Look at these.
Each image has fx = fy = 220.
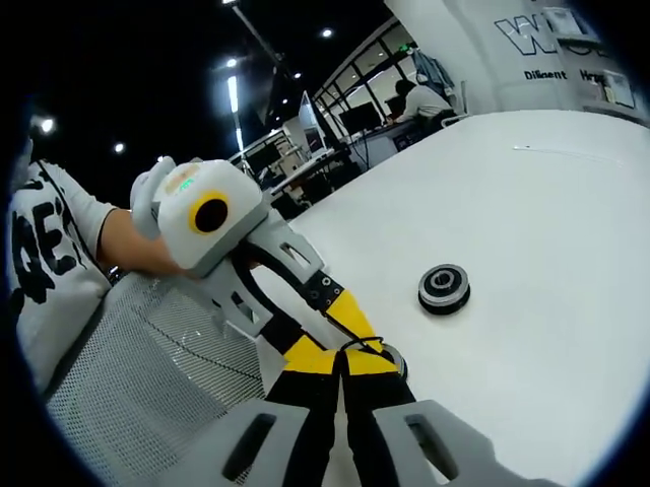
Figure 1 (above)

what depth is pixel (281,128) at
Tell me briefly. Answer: Somewhere near 4.609 m.
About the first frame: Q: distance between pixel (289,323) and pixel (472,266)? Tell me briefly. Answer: Best guess: 0.161 m.
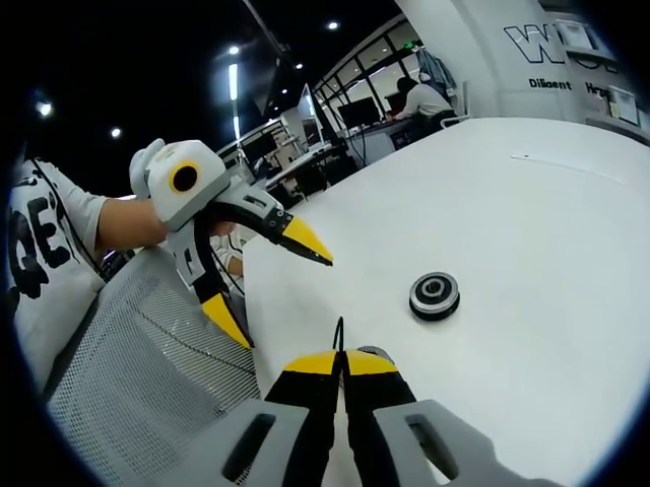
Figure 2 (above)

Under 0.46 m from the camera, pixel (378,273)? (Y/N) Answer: Y.
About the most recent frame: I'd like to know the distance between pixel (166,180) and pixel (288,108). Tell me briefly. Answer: Just about 5.595 m.
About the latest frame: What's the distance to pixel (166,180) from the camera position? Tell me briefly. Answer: 0.123 m, roughly.
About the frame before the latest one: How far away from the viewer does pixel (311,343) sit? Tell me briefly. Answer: Estimated at 0.123 m.
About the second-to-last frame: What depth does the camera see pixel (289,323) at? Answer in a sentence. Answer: That's 0.127 m.
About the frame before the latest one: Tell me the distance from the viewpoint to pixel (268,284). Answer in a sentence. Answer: That's 0.347 m.
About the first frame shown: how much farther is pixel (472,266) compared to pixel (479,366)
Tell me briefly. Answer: Looks like 0.068 m.
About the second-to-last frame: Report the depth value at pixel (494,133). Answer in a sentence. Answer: I'd say 0.416 m.
